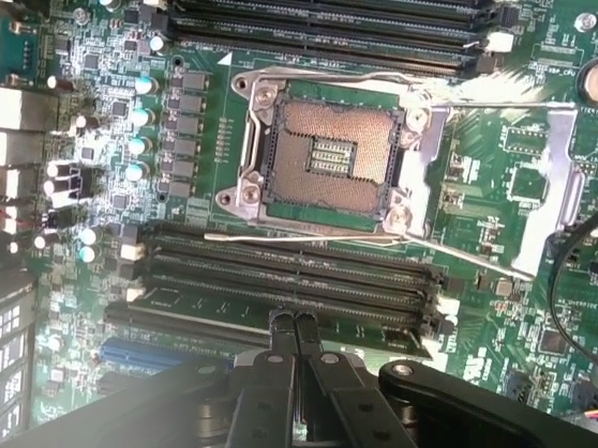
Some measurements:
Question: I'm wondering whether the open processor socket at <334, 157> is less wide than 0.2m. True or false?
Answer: True

